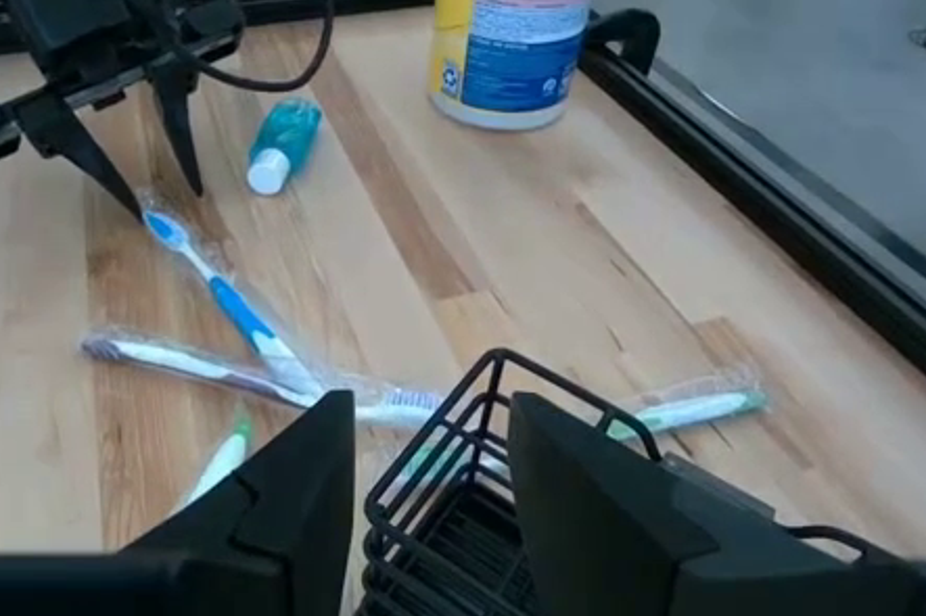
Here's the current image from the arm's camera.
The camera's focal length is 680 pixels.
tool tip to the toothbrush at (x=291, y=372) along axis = 20.1 centimetres
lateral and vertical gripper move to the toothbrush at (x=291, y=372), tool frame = left: 4.8 centimetres / down: 9.1 centimetres
